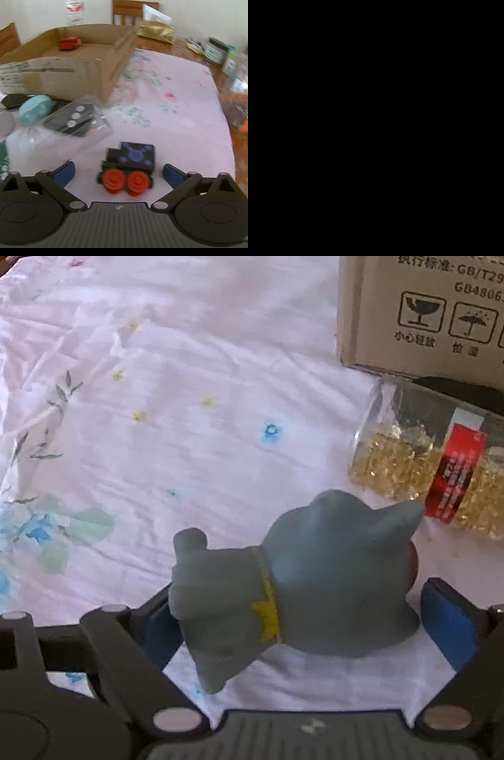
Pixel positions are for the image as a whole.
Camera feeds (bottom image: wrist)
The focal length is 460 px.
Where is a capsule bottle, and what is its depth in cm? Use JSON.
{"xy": [465, 475], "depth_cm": 14.7}
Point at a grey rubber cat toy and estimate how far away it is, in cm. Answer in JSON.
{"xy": [317, 586], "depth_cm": 12.0}
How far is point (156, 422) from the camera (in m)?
0.204
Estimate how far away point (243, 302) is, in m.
0.263
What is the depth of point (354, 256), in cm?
17.8
